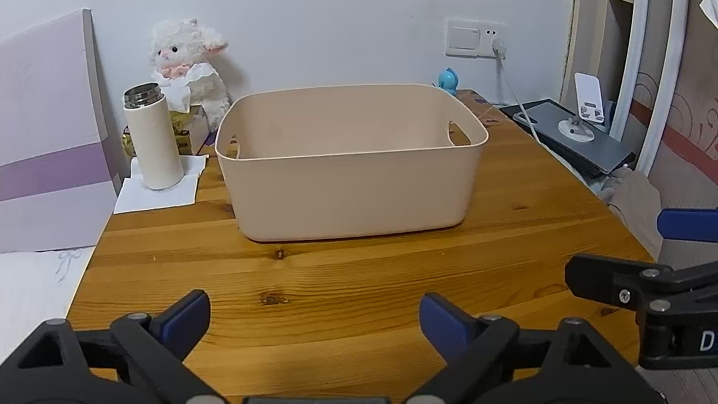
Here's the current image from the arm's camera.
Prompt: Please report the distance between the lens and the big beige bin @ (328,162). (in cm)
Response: 35.1

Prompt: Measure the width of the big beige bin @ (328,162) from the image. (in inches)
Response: 10.4

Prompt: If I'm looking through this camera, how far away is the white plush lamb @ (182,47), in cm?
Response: 62.2

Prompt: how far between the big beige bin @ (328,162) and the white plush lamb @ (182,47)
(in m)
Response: 0.451

